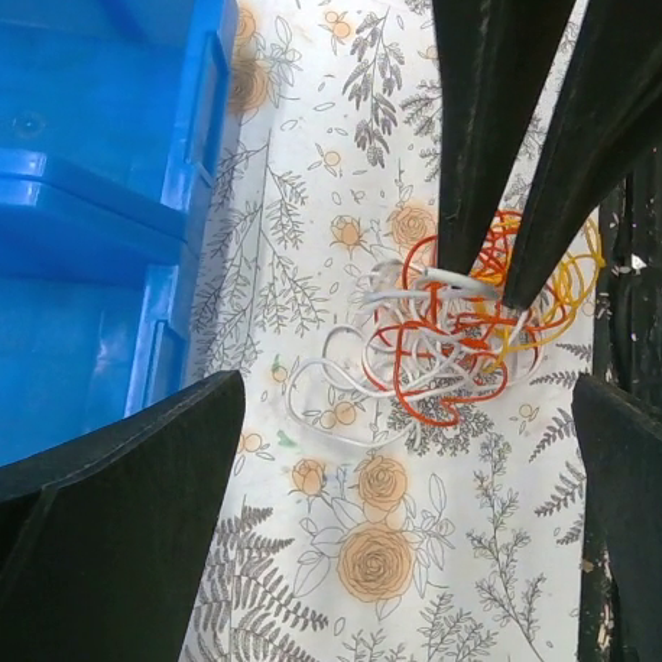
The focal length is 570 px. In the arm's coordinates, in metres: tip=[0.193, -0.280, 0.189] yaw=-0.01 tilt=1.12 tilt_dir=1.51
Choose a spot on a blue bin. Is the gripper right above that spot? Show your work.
Blue bin: at (96, 68)
Going straight down, the gripper lands at: (379, 424)
Error right in the image ≈ -0.173 m
Error up in the image ≈ 0.205 m
Image right, in the arm's axes = (cos(yaw), sin(yaw)) = (cos(-0.01), sin(-0.01)) = (1.000, -0.010)
Image up, in the arm's axes = (-sin(yaw), cos(yaw)) = (0.010, 1.000)
Move = error right · image right + error up · image up = -0.173 · (1.000, -0.010) + 0.205 · (0.010, 1.000) = (-0.171, 0.207) m
New position = tip + move = (0.193, -0.280) + (-0.171, 0.207) = (0.022, -0.073) m
Distance to move = √((-0.171)² + 0.207²) = 0.268 m
Lined up (within 0.02 m)? 0.268 ≥ 0.02, so no
